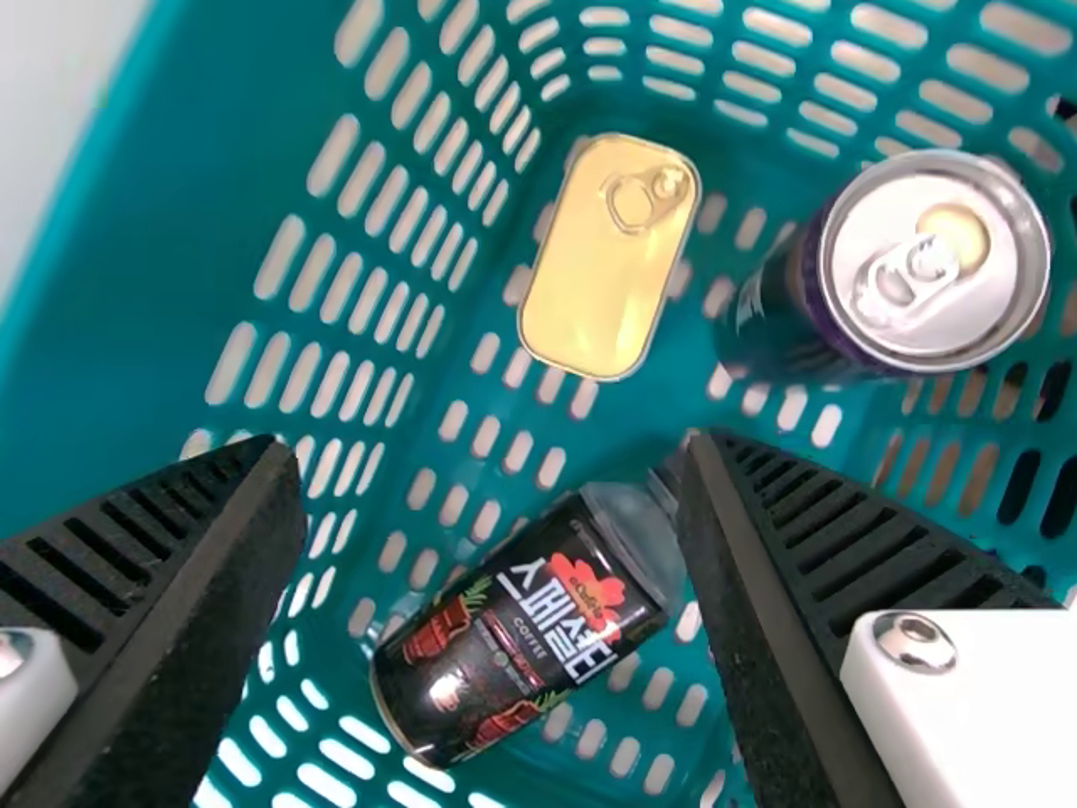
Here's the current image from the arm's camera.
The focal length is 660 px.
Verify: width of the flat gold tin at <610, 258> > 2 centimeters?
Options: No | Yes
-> Yes
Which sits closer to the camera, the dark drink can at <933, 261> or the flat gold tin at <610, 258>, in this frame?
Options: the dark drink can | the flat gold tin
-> the dark drink can
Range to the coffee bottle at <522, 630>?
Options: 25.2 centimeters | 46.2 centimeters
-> 25.2 centimeters
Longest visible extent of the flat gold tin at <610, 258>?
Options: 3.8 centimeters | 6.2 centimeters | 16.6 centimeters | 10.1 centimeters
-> 10.1 centimeters
